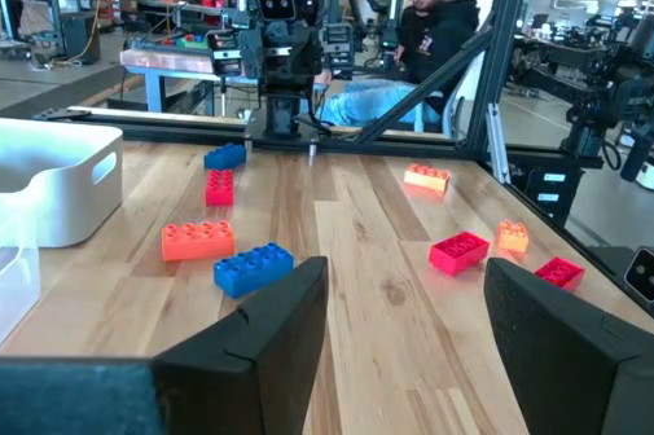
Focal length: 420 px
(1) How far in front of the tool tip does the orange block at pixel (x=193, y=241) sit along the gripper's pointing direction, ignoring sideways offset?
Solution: Approx. 0.265 m.
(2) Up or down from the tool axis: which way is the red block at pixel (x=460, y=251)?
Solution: Down.
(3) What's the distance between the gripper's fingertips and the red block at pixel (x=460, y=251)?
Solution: Approx. 0.339 m.
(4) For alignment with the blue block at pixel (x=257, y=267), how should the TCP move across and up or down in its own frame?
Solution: Left by 0.115 m, down by 0.121 m.
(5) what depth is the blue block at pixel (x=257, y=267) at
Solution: Approx. 0.369 m.
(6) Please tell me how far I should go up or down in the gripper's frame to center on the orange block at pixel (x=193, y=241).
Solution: Down by 0.112 m.
